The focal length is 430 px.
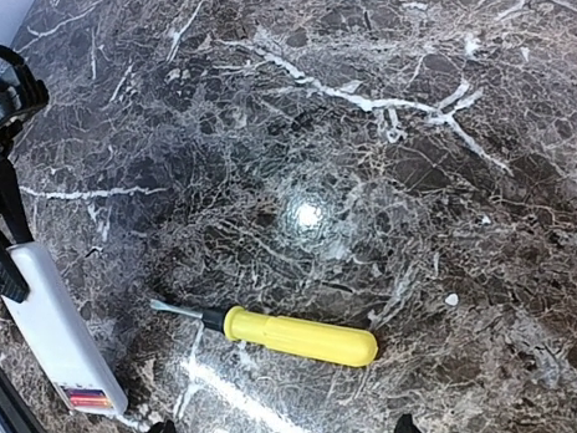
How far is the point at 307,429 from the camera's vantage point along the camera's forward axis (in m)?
0.203

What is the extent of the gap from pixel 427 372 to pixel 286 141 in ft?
0.497

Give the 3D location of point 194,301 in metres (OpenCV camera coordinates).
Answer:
(-0.058, 0.053, 0.257)

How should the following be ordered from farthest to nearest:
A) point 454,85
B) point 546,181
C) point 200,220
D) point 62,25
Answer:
point 62,25
point 200,220
point 454,85
point 546,181

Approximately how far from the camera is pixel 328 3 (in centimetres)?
26.4

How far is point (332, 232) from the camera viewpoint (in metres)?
0.225

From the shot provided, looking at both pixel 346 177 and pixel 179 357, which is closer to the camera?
pixel 346 177

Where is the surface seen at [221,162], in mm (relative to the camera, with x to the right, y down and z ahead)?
(-43, -35, 273)

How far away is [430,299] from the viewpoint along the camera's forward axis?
0.630 feet

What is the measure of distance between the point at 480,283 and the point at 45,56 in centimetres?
55.8

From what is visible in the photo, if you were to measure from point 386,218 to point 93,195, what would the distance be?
0.247 meters

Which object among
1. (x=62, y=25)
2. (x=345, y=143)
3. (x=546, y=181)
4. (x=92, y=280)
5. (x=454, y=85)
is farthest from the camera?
(x=62, y=25)

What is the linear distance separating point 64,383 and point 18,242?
0.102 metres

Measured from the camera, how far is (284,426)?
0.688 feet

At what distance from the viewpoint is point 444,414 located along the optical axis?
0.572 ft

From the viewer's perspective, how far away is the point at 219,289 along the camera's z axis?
0.250 m

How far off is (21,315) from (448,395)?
9.90 inches

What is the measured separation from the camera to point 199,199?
274 millimetres

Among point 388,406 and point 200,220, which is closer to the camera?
point 388,406

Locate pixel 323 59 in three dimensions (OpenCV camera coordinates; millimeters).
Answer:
(22, -99, 255)

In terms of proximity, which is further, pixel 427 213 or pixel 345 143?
pixel 345 143

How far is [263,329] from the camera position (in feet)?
0.696

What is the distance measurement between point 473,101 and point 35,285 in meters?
0.267
